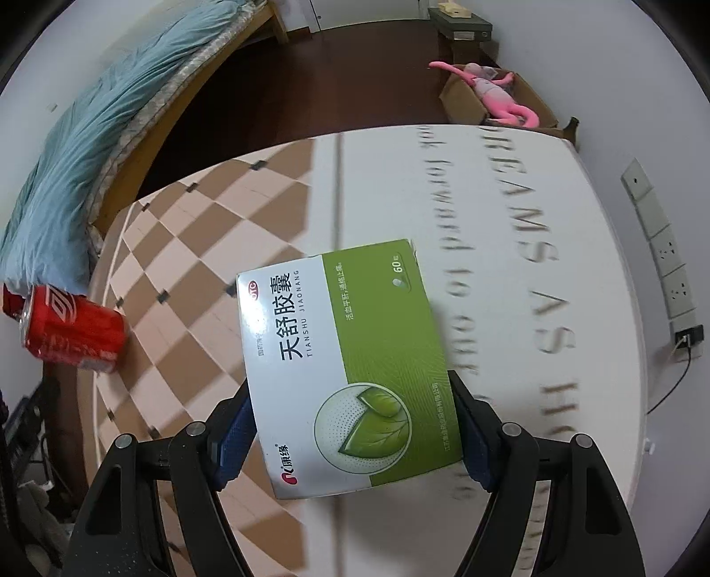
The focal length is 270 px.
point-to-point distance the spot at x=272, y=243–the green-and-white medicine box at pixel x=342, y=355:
13.0 cm
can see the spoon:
no
